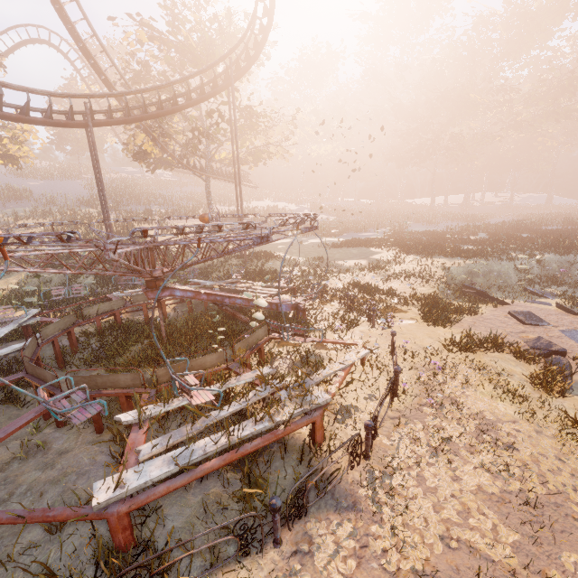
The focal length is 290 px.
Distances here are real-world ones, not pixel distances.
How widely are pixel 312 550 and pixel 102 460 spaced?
3.98 meters

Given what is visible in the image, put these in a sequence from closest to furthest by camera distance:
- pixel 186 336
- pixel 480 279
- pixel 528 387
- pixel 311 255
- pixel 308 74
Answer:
pixel 528 387, pixel 186 336, pixel 480 279, pixel 311 255, pixel 308 74

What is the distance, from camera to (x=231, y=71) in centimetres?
1634

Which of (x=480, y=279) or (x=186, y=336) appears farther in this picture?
(x=480, y=279)

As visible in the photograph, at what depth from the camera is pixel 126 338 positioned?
410 inches

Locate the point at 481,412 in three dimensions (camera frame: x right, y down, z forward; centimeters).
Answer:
(400, 255, 599)

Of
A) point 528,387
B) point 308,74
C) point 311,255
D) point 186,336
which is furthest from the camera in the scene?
point 308,74

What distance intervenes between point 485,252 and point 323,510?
19736 mm

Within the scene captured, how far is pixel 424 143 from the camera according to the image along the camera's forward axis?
52438 millimetres

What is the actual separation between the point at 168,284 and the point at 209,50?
899 inches

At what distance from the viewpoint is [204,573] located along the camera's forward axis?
3412 millimetres

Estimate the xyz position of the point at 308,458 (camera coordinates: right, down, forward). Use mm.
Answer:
(342, 2985, 5094)

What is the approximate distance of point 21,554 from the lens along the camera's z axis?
3594 millimetres

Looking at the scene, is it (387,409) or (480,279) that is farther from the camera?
(480,279)

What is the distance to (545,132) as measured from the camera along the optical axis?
2293 inches

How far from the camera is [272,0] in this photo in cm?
1636

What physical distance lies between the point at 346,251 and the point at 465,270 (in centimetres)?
930

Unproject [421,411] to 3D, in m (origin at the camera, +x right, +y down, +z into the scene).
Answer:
(2.79, 2.58, 6.10)

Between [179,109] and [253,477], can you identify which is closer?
[253,477]

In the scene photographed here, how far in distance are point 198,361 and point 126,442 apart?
1.96 metres

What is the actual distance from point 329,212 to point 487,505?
47.4 metres

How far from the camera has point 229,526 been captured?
13.3 feet

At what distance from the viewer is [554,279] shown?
616 inches
